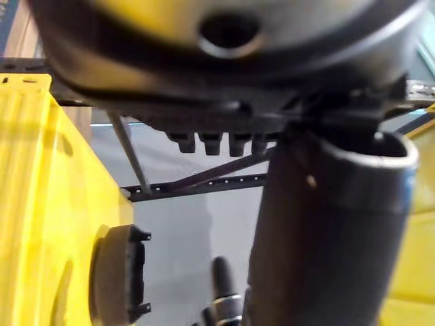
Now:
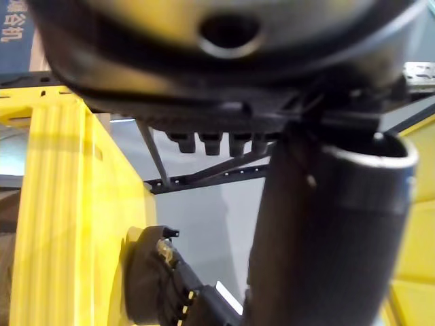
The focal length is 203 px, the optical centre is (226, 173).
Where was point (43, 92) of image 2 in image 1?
[5, 79]
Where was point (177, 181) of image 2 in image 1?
[157, 189]
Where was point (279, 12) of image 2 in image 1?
on the gripper
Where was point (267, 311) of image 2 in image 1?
on the gripper
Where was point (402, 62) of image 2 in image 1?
on the gripper
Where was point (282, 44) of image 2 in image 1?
on the gripper
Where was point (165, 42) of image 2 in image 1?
on the gripper
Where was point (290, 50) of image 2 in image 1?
on the gripper
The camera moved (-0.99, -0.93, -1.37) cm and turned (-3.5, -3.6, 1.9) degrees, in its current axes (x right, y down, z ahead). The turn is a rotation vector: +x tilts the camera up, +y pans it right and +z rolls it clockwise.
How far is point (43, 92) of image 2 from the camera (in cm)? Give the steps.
Match in image 1: (5, 79)
Lens distortion: too large to triangulate
Estimated depth: about 20.8 cm
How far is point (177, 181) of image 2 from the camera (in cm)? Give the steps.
Match in image 1: (157, 189)
Lens distortion: small
With the camera's turn undone = (157, 189) rotated by (3.5, 3.6, -1.9) degrees = (171, 178)
Disparity in x = 171 - 177 = -6 px, too small to triangulate
Estimated depth: about 71.3 cm
